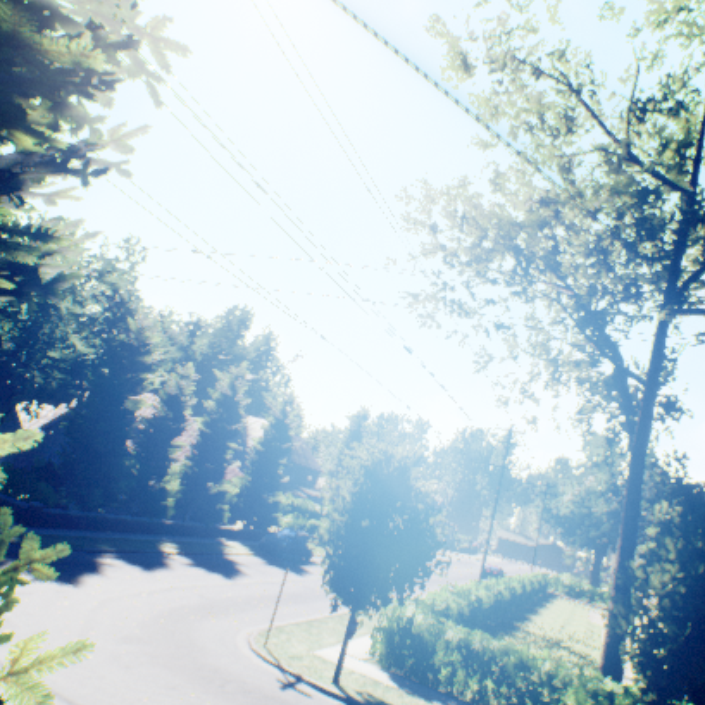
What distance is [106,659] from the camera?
12309 millimetres

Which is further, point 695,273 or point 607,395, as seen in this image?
point 607,395

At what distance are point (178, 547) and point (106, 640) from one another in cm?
1501

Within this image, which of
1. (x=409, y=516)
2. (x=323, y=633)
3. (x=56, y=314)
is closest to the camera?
(x=409, y=516)

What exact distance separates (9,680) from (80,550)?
21.6 m

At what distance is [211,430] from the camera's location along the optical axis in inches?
1384

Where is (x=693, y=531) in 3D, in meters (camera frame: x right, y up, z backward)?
(7.90, -4.14, -12.11)

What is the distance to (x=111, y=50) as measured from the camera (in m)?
3.54

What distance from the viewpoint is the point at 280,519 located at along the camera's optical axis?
41025mm

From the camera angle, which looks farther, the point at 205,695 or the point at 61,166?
the point at 205,695

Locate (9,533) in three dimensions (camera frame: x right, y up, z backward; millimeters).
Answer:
(-2375, -1270, -4080)

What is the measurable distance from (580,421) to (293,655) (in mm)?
13846

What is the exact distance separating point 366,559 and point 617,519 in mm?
73623

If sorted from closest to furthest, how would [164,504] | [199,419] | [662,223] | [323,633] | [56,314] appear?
[662,223]
[323,633]
[56,314]
[164,504]
[199,419]

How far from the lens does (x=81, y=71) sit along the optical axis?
3.66 m

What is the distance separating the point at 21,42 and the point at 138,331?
91.7ft

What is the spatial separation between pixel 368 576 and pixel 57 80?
13.7 metres

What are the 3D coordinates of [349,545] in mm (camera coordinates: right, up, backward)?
(-23, -5125, -14674)

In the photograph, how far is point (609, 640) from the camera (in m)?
16.8

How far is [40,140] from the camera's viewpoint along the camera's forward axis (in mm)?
3209

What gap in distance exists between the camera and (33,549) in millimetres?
4097

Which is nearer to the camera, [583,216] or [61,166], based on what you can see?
[61,166]

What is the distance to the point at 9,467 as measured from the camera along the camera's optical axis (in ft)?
87.9
